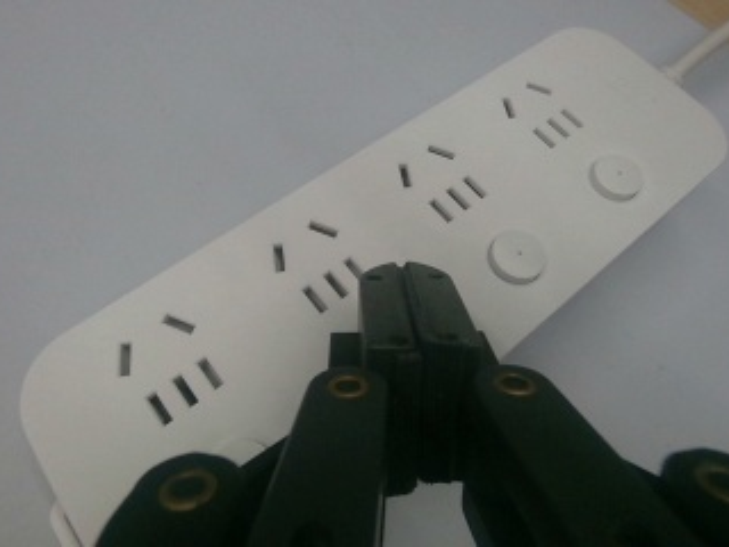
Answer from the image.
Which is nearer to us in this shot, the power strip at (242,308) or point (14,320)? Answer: The power strip at (242,308) is in front.
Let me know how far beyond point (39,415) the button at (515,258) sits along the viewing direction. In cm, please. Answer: 2.5 cm behind.
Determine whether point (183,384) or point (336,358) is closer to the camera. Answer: Point (336,358) is in front.
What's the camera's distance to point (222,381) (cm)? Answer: I'd say 10.8 cm.
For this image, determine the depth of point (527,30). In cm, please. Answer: That's 20.9 cm.
